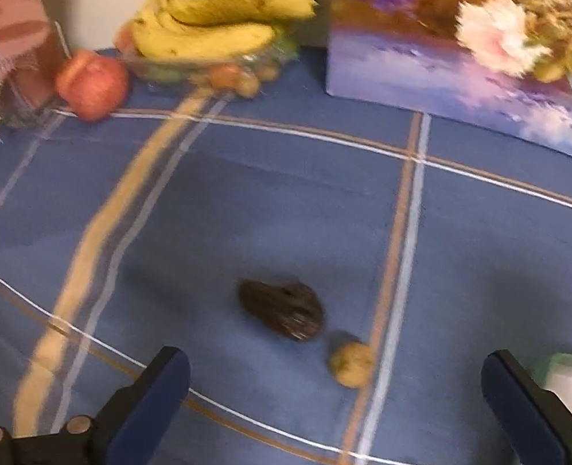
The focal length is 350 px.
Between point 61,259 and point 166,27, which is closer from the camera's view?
point 61,259

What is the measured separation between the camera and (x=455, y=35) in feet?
0.791

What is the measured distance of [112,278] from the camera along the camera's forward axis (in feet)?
0.780

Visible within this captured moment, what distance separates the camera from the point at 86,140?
335 millimetres

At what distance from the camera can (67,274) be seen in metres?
0.244

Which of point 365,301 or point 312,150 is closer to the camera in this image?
point 365,301

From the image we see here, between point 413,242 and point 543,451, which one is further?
point 413,242

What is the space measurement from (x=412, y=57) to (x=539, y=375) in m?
0.271

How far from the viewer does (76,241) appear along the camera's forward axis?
26.0 centimetres

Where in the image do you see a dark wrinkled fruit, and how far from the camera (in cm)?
(281, 309), 18.5 cm

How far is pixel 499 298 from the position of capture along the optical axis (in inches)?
7.80

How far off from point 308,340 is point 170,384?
0.396 ft

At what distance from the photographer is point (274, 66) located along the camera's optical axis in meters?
0.334

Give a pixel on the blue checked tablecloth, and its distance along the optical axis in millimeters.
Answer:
(269, 198), 260 millimeters

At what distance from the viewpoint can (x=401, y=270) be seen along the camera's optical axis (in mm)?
218

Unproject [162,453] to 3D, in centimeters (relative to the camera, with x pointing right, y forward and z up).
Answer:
(-7.8, 17.2, -12.9)

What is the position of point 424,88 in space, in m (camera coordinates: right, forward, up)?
(0.123, 0.286, 0.134)

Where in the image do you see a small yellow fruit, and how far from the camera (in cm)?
[351, 363], 17.7 cm

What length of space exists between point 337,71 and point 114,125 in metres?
0.241

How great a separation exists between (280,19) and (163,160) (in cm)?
17.0
